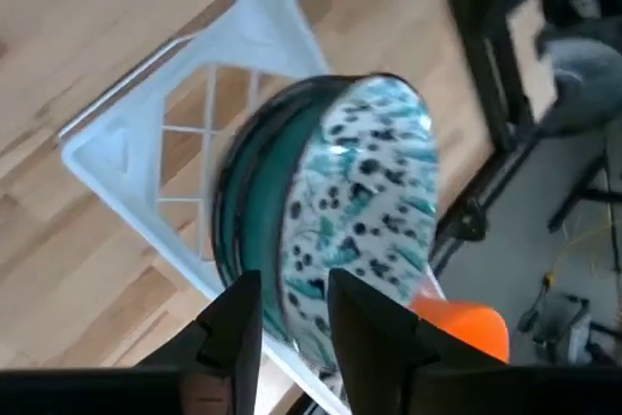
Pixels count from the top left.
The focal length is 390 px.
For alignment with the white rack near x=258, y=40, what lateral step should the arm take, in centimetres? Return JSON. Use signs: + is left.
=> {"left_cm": 1.2}
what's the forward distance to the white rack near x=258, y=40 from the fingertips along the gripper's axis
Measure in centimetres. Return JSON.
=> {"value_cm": 12.9}
